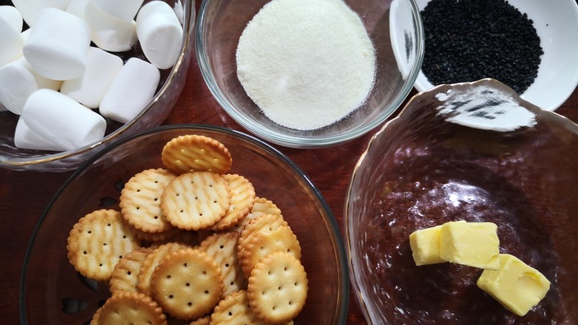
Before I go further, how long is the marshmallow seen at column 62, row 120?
Roughly 4.1cm

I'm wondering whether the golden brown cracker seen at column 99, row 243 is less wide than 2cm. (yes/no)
No

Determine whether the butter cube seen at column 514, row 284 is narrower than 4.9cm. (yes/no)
Yes

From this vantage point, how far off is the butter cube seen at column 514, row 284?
Roughly 39.9cm

